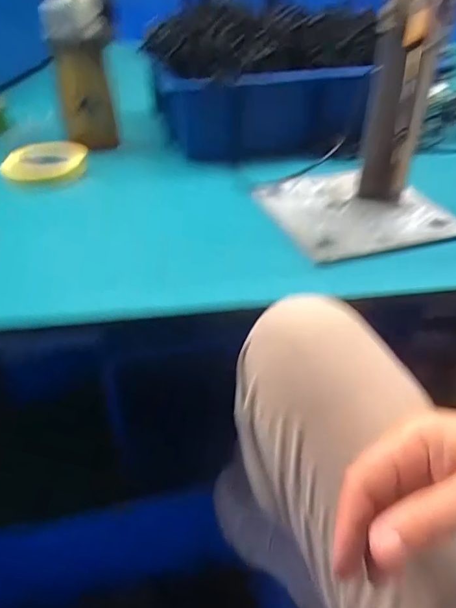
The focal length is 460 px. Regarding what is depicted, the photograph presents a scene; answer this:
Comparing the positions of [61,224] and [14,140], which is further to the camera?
[14,140]

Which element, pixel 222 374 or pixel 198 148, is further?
pixel 198 148

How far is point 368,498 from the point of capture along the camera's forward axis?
244 mm

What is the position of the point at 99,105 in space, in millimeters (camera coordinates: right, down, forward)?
(-188, -291, 674)

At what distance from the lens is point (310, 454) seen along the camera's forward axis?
33.9 centimetres

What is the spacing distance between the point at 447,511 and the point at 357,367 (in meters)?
0.144

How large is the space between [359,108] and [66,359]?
608 millimetres

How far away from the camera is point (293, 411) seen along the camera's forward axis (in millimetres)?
340

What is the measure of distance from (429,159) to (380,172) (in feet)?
0.244

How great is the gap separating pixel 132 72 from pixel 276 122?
300 millimetres

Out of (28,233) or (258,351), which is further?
(28,233)

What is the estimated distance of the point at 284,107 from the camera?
0.700 meters

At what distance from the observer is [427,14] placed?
42.5 cm

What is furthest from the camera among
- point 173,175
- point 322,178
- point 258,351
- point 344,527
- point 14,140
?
point 14,140

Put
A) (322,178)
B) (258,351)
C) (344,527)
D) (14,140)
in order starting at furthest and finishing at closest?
(14,140) → (322,178) → (258,351) → (344,527)

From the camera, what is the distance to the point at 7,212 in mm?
615

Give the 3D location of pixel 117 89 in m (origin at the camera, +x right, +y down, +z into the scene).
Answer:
(-0.205, -0.398, 0.854)

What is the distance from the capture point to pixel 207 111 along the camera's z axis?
2.270ft

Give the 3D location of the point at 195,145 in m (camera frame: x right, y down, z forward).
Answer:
(-0.054, -0.266, 0.769)

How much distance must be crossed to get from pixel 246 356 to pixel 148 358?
0.342 metres

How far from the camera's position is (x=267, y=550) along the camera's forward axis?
61.5cm

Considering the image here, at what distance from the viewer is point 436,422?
0.251m

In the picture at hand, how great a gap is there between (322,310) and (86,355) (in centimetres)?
42.2
